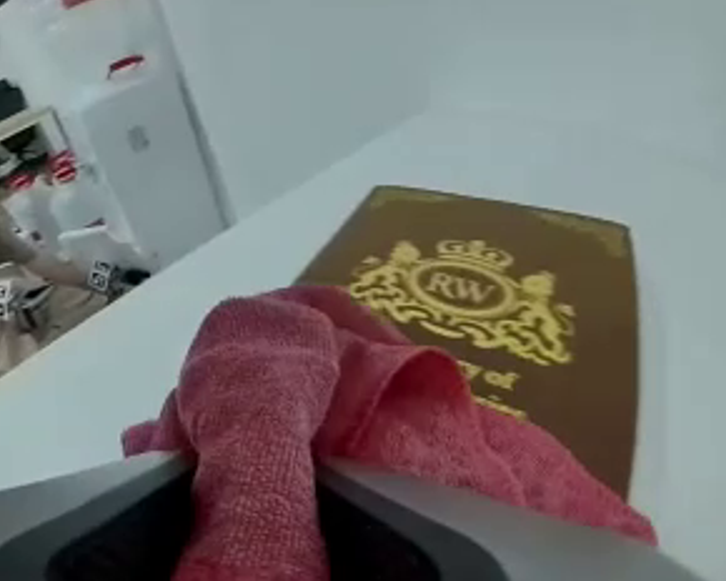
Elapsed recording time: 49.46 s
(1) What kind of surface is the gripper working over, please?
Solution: A plain white surface
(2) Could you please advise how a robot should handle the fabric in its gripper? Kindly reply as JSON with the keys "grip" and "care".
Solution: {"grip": "hold a bunched fold firmly between the jaws", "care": "move slowly so the loose ends do not snag"}
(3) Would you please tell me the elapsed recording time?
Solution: 49.46 s
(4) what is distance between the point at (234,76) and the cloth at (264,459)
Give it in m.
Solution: 0.812 m
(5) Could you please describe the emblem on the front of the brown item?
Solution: It is a gold crest with a crown on top and the letters RW in an oval.
